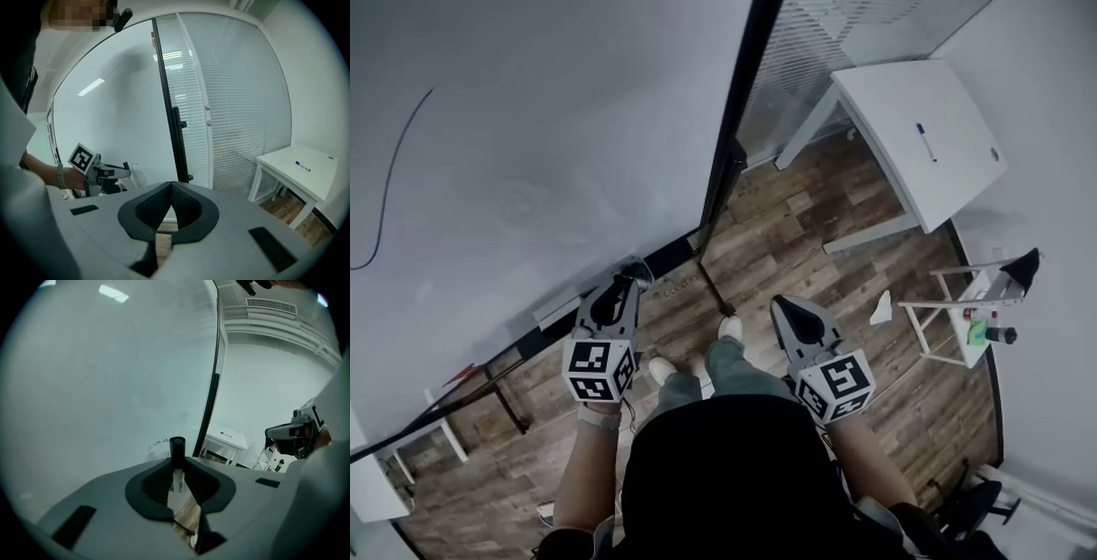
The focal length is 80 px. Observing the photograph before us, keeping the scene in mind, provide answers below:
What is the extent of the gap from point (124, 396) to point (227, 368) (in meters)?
1.97

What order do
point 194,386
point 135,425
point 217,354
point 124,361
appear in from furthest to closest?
point 217,354 → point 194,386 → point 135,425 → point 124,361

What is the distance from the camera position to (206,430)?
0.884ft

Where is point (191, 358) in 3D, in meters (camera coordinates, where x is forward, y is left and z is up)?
(0.124, -0.026, 0.107)

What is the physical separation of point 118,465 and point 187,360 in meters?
0.18

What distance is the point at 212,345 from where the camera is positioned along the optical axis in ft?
0.57

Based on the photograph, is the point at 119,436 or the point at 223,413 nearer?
the point at 119,436

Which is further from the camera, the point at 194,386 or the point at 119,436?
the point at 194,386

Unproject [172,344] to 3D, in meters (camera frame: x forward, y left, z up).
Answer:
(0.086, 0.005, 0.099)

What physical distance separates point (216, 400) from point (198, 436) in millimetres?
1547

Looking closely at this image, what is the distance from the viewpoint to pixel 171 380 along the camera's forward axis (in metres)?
0.11

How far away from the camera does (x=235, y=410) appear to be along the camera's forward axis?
4.546ft

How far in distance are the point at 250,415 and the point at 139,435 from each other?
1852 millimetres

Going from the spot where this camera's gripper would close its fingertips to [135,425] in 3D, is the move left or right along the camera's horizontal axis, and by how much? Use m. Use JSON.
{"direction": "left", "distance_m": 0.052}

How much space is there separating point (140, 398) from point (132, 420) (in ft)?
0.08

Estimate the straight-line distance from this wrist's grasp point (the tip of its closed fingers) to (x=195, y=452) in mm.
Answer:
193

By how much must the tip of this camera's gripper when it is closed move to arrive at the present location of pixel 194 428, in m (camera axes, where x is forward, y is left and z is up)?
(0.110, -0.042, 0.028)

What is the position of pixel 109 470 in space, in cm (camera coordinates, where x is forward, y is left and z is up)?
(7.0, 7.4, -5.8)

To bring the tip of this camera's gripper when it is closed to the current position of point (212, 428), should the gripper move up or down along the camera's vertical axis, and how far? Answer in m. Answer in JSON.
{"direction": "down", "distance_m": 0.092}

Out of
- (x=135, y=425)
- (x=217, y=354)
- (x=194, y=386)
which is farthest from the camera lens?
(x=217, y=354)

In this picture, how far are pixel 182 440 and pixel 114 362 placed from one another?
0.344 feet

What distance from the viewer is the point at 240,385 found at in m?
1.28

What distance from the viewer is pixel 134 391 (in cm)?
7.4

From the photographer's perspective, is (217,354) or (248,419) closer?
(217,354)

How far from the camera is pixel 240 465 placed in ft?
4.50

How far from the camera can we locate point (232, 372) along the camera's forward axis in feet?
4.34

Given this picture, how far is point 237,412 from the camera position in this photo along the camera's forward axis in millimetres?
1370
